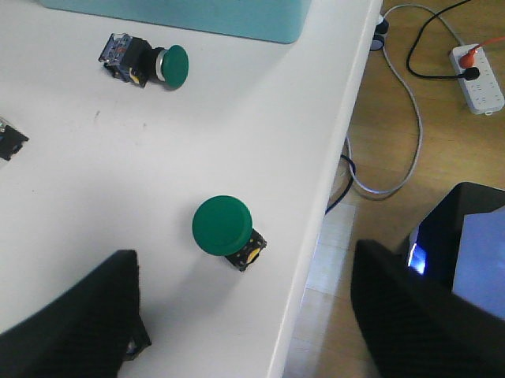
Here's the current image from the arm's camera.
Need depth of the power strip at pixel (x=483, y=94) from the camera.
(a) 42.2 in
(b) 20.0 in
a
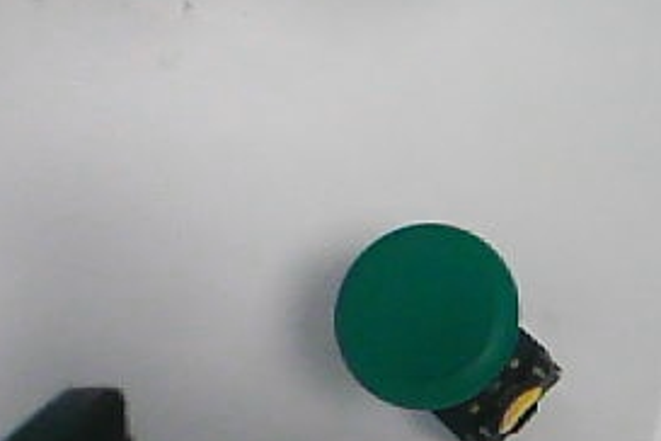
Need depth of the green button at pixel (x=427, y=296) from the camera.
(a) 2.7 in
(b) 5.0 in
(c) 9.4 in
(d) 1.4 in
c
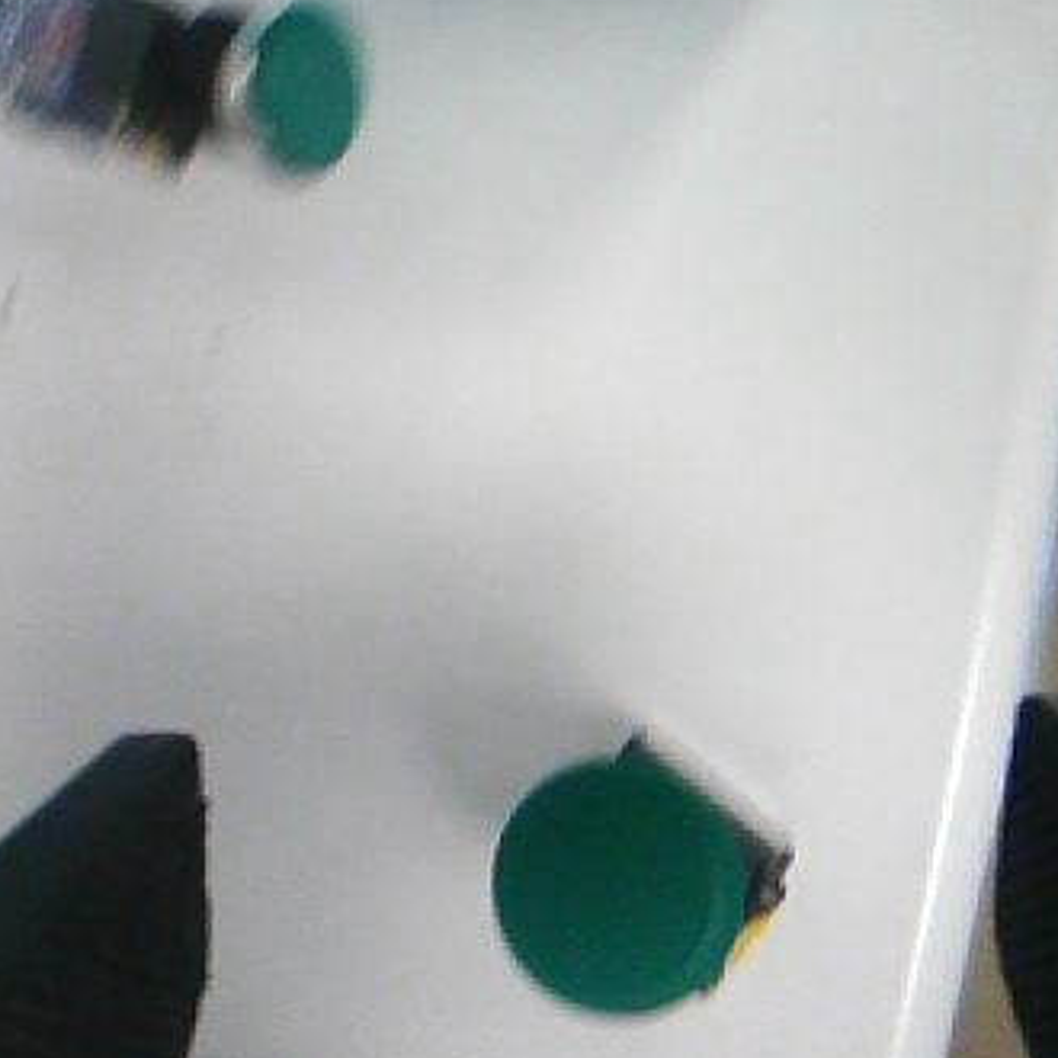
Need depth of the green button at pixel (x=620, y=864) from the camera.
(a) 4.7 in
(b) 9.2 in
b
